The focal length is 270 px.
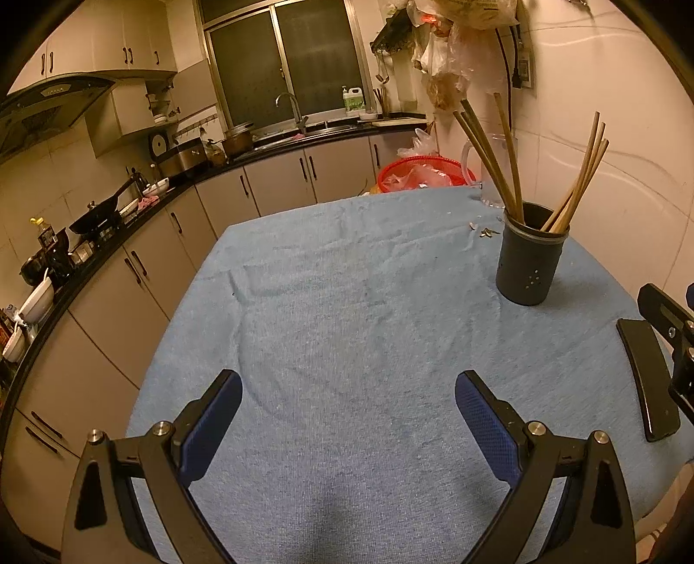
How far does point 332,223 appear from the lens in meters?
0.494

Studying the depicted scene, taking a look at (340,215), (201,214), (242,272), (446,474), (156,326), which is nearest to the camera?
(446,474)

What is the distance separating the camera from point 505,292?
277 mm

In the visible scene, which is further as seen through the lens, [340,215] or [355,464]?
[340,215]

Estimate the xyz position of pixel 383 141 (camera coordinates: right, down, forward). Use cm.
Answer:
(20.1, -85.8, 127.3)

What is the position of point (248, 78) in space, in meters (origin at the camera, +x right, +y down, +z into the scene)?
(-0.735, -1.648, 1.390)

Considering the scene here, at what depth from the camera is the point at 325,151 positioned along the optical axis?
130.6 centimetres

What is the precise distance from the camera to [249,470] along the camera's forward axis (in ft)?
0.587

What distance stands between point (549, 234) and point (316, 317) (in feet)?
0.887

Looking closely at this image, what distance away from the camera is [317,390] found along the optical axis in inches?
9.20

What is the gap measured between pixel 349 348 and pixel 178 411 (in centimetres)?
20.3

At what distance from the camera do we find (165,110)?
4.295ft

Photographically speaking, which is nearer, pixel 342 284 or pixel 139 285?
pixel 342 284

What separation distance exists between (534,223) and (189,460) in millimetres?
367

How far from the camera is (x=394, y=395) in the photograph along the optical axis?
0.715 feet

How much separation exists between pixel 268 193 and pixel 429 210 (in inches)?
48.55

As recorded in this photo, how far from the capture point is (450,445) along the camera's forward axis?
0.173 m

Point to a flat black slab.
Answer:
(649, 378)

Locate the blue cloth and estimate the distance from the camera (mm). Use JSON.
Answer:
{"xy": [347, 330], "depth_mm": 285}
